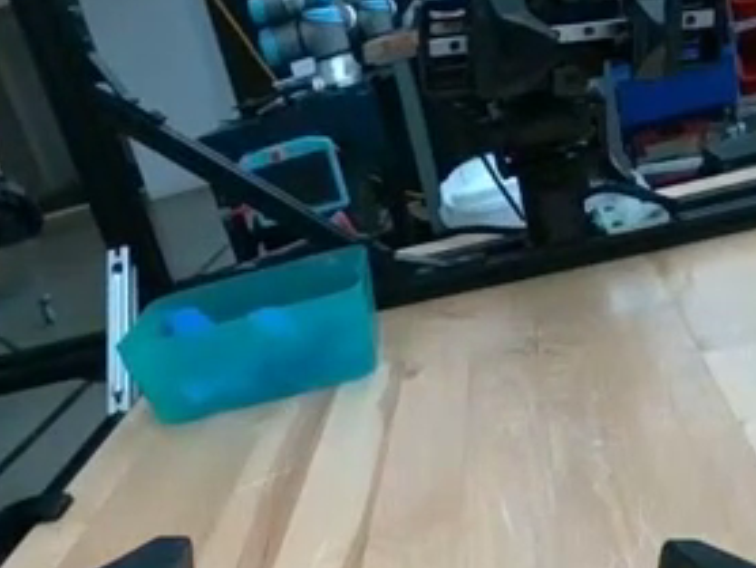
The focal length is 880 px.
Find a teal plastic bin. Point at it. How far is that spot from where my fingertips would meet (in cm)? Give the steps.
Where the fingertips would meet: pixel (440, 567), depth ≈ 10.9 cm
Teal plastic bin: pixel (251, 341), depth ≈ 62.0 cm
Forward = object depth − fingertip depth = 62.0 − 10.9 = 51.1 cm
Right of the fingertips ≈ -8.3 cm
Down from the fingertips ≈ -7.2 cm
Distance = √(forward² + right² + down²) = √(51.1² + (-8.3)² + (-7.2)²) = 52.3 cm
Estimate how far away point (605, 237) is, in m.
0.72
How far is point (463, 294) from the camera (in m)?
0.74
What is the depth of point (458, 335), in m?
0.66
